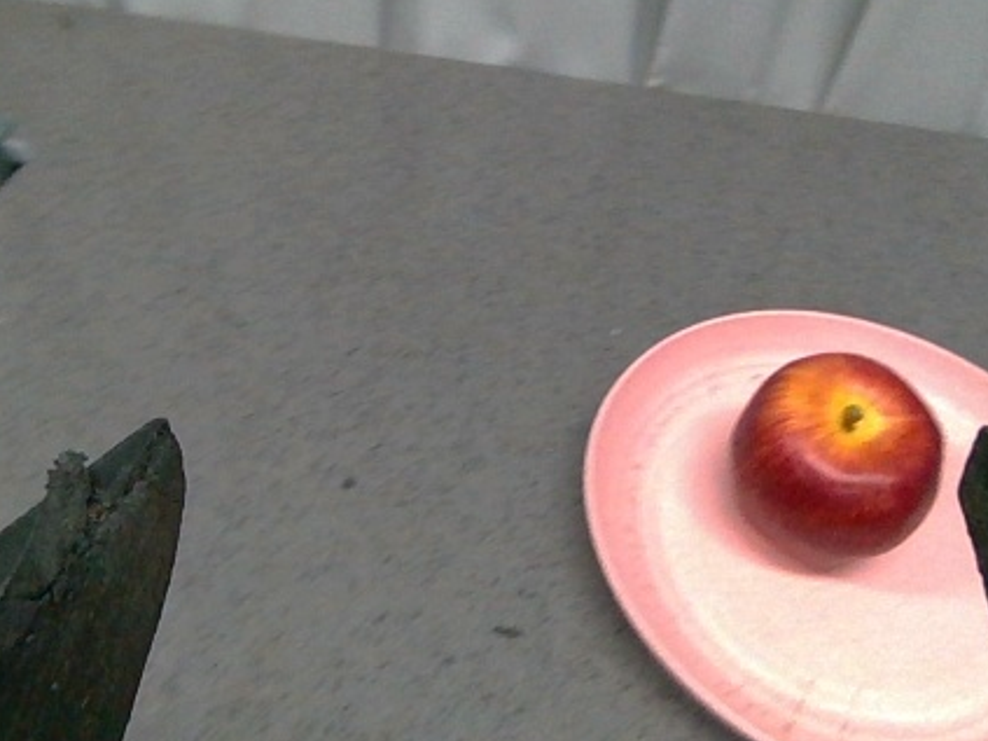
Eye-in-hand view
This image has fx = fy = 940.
The apple should sit in the middle of the final image. Adding canvas is not allowed, only trimming: which side, right or left?
Answer:
left
Which side of the apple do I nudge, left or right, so it ends up farther from the middle of the image?
Answer:
left
